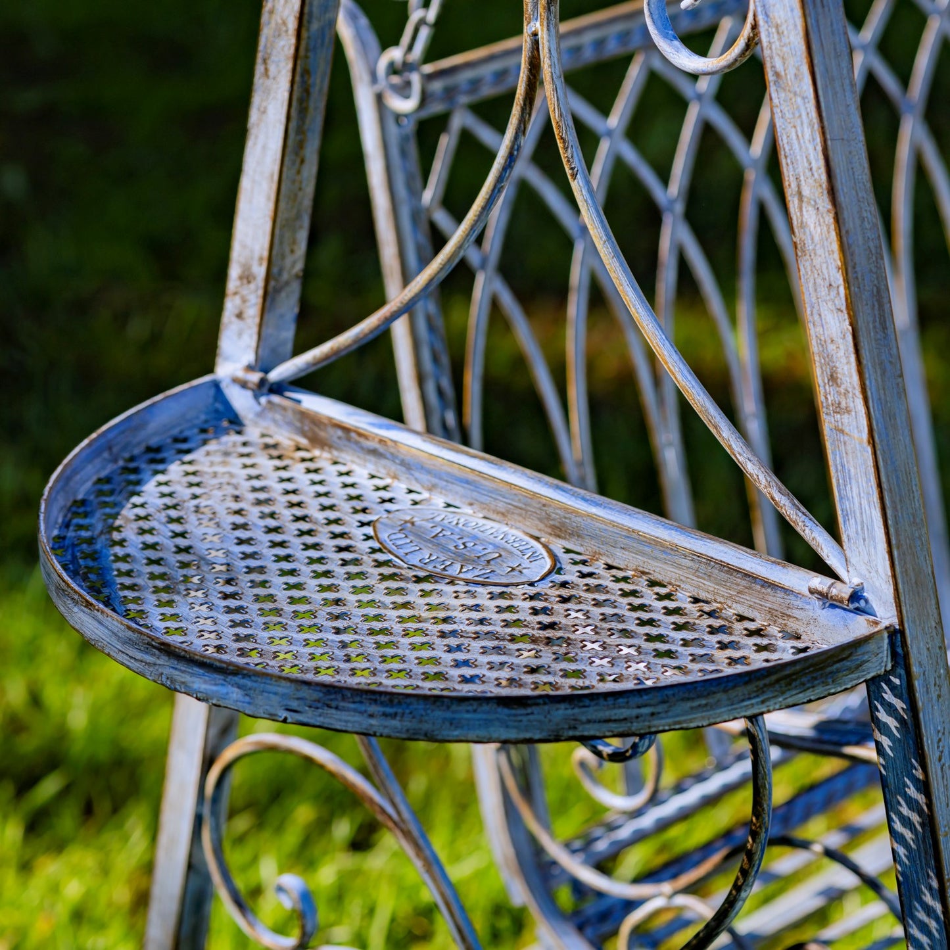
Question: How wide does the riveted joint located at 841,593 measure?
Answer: 0.4 in

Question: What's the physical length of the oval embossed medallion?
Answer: 3.4 in

